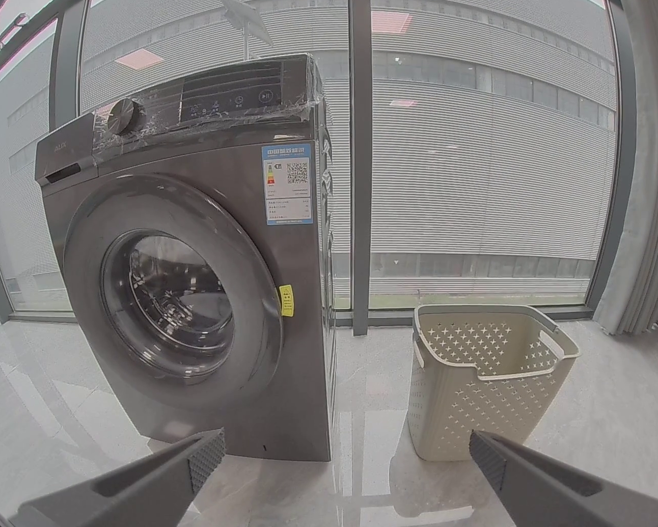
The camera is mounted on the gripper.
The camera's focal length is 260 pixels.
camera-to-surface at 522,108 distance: 906 millimetres
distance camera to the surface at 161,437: 581 millimetres
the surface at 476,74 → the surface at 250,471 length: 1567 millimetres
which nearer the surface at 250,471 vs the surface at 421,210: the surface at 250,471
